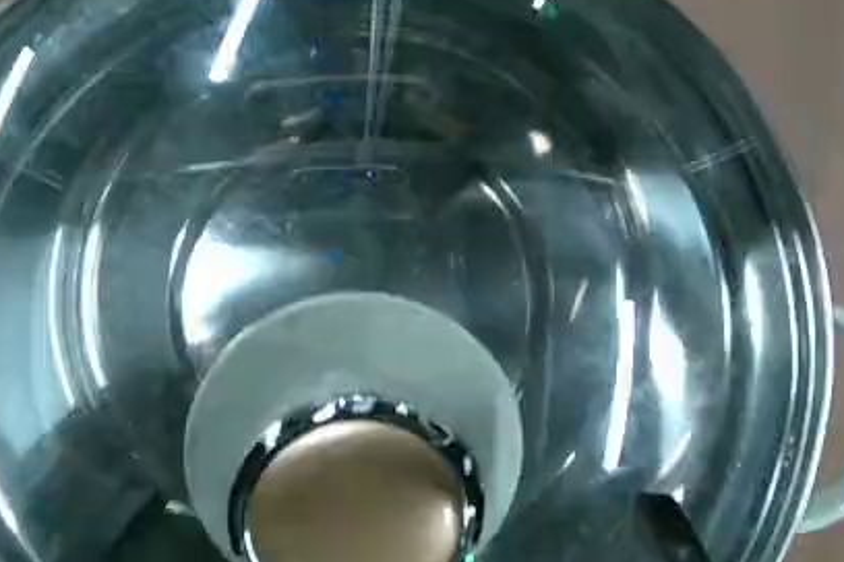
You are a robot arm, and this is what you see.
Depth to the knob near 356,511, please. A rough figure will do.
0.13 m
